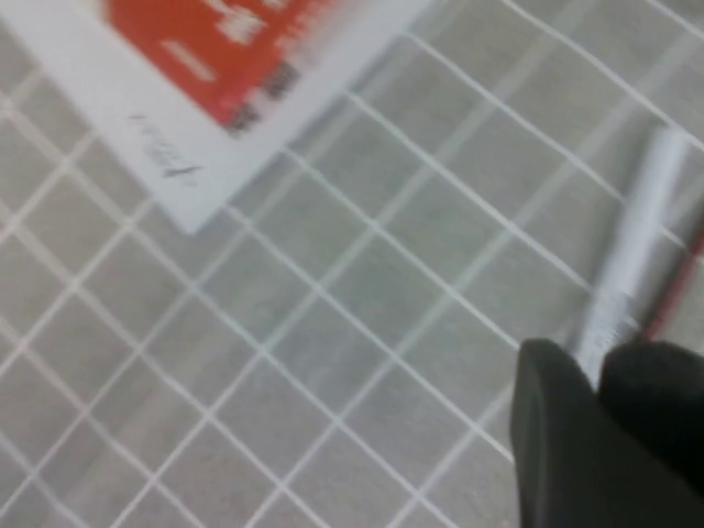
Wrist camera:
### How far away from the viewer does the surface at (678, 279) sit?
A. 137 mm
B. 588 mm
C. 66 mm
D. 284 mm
D. 284 mm

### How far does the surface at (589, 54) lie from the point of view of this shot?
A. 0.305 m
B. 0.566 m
A. 0.305 m

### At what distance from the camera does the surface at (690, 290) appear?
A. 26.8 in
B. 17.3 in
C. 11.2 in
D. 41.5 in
C. 11.2 in

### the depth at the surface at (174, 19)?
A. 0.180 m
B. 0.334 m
B. 0.334 m

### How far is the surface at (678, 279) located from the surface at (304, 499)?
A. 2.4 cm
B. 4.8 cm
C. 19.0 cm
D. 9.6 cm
C. 19.0 cm

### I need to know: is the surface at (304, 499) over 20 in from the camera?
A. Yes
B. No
B. No

